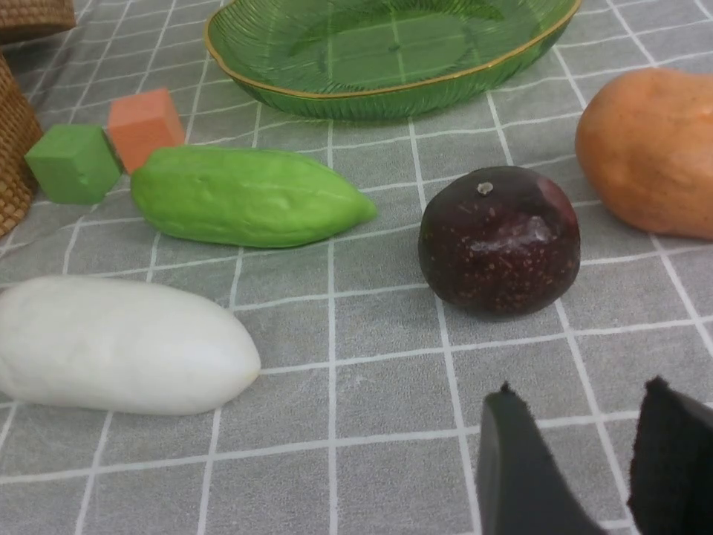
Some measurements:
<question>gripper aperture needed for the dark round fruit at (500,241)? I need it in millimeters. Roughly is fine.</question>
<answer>62 millimetres</answer>
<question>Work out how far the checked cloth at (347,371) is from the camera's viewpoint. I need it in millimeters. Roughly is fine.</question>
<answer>278 millimetres</answer>
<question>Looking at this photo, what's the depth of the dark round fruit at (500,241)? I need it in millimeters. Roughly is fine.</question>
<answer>253 millimetres</answer>
